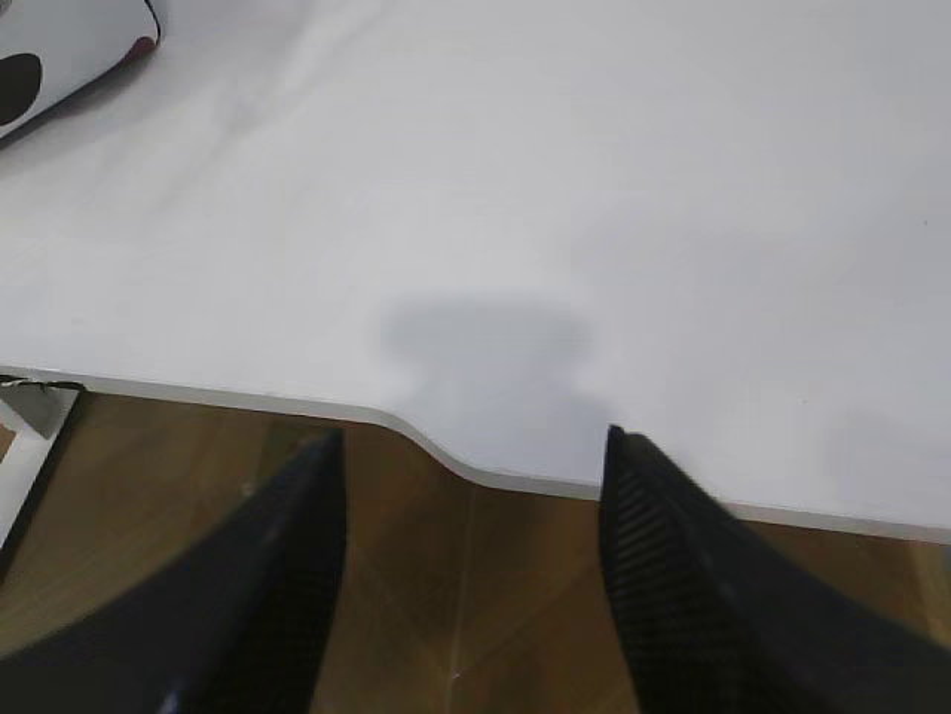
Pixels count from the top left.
- left or right of the gripper, the curved notch at (433, 438)?
= left
- From where this photo was taken, how far away is the curved notch at (433, 438), in centimetres? Leave out the unit.
= 33.5
